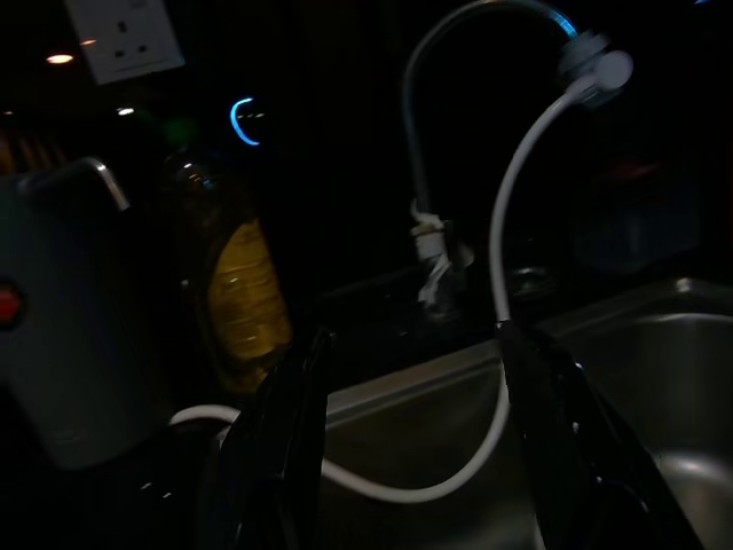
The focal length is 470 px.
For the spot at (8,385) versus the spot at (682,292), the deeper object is the spot at (682,292).
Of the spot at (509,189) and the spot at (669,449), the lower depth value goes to the spot at (509,189).
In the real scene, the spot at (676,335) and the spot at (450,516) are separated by 289 millimetres, point to point.
